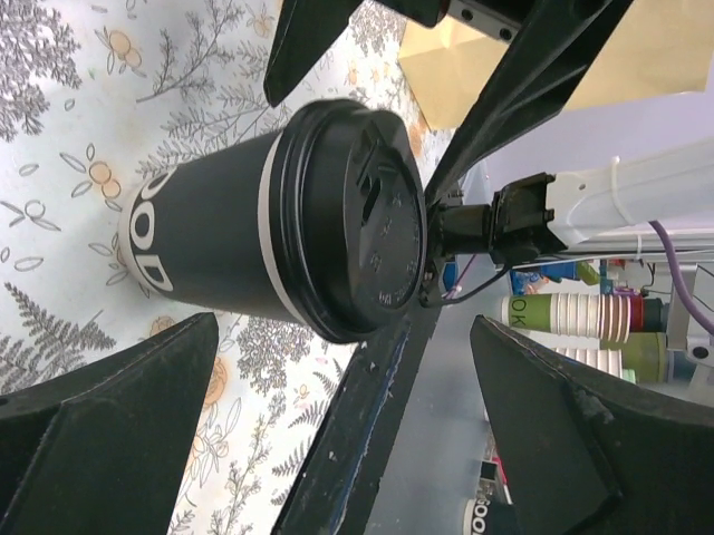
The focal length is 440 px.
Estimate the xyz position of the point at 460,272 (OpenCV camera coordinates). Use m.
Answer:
(0.166, 0.001, 0.649)

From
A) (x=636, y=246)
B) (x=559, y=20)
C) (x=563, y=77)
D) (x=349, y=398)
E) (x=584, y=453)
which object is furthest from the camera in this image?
(x=636, y=246)

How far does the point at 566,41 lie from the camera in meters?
0.142

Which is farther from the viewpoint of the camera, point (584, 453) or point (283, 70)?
point (283, 70)

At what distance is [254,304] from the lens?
0.502ft

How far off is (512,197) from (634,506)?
46.0cm

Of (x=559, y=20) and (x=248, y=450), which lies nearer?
(x=559, y=20)

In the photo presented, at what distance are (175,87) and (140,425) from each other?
18.4 cm

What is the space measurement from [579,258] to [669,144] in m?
0.218

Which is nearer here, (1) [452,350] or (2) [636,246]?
(1) [452,350]

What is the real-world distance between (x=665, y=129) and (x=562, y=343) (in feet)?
1.474

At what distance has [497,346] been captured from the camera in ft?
0.411

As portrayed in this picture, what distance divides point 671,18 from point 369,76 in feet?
0.832

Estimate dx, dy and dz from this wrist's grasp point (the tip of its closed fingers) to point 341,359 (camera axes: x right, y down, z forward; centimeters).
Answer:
(-0.4, 5.4, 21.0)

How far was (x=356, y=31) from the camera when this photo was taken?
1.259 ft

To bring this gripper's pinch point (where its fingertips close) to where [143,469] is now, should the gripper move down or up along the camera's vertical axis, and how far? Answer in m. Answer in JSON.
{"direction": "down", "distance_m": 0.026}

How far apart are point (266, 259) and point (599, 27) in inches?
5.74

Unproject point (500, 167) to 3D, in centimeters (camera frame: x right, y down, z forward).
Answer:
(27.7, -18.9, 79.3)

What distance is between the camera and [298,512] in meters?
0.310

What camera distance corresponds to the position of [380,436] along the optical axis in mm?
419

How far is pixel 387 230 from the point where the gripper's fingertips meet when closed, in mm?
37

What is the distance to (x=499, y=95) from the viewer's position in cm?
15.3

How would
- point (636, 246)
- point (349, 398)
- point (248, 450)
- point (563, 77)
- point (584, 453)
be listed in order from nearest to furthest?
1. point (584, 453)
2. point (563, 77)
3. point (248, 450)
4. point (349, 398)
5. point (636, 246)

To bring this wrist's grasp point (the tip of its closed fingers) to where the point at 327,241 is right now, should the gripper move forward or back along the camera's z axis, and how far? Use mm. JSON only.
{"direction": "back", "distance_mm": 21}

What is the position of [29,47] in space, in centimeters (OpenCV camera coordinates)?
(-12.1, -8.5, 16.5)

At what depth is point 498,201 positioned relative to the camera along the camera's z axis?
519mm

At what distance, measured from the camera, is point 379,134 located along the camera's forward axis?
0.145 meters
